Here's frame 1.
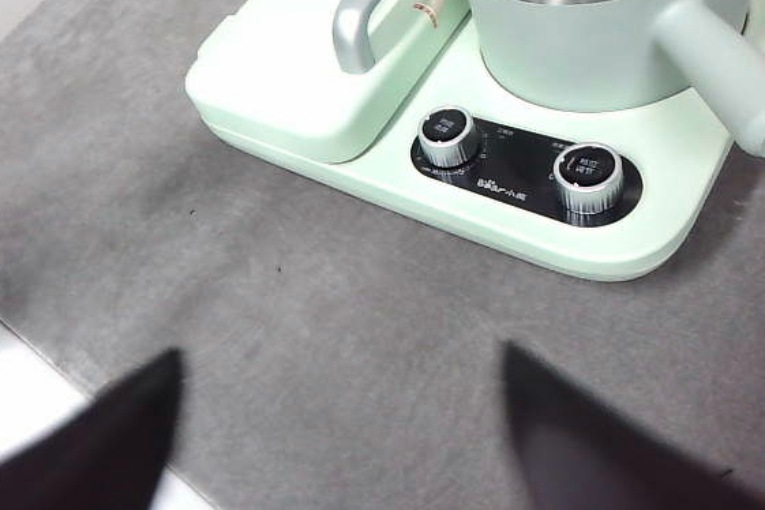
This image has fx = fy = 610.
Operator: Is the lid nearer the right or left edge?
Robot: Left
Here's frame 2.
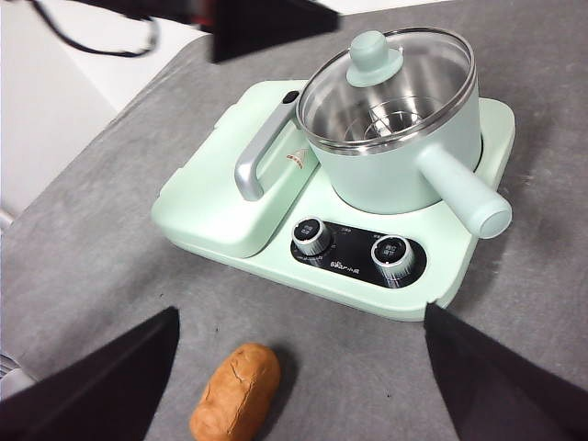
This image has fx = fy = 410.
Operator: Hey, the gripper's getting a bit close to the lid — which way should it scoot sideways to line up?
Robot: Right
